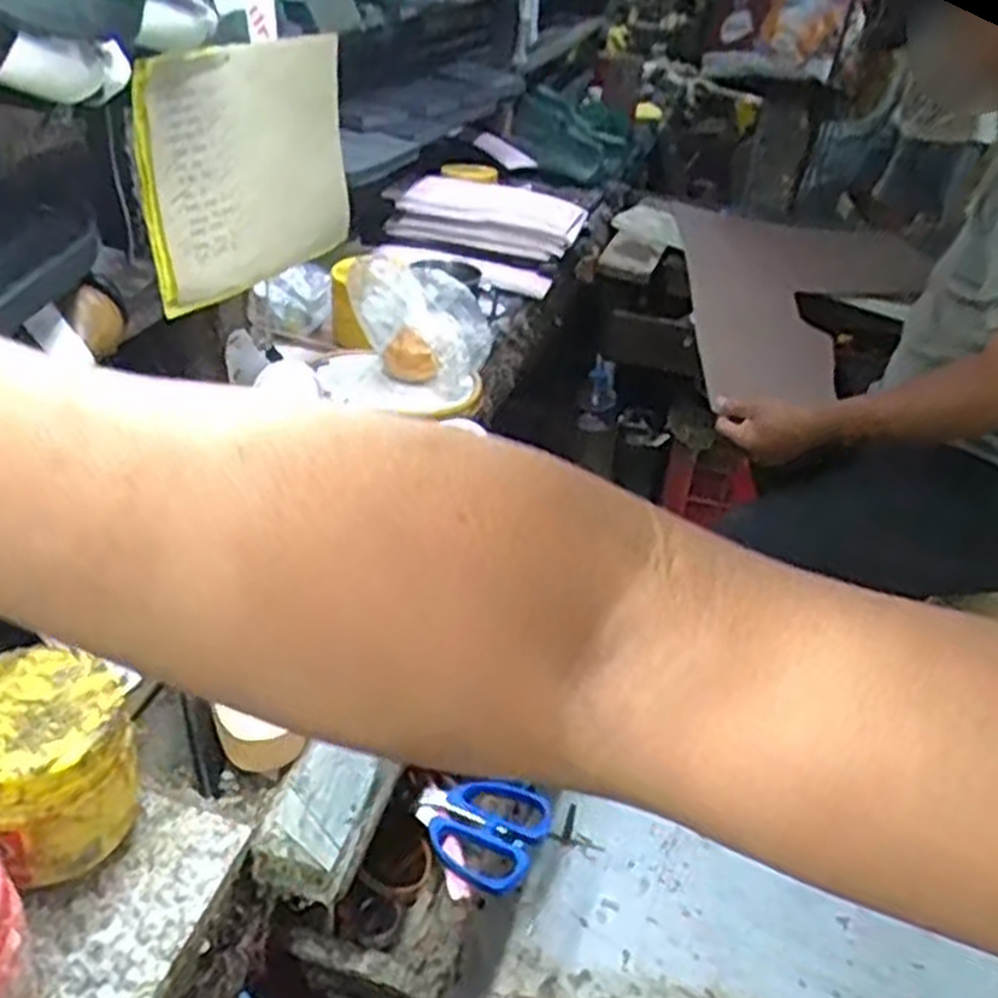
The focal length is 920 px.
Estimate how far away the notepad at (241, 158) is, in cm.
70.5
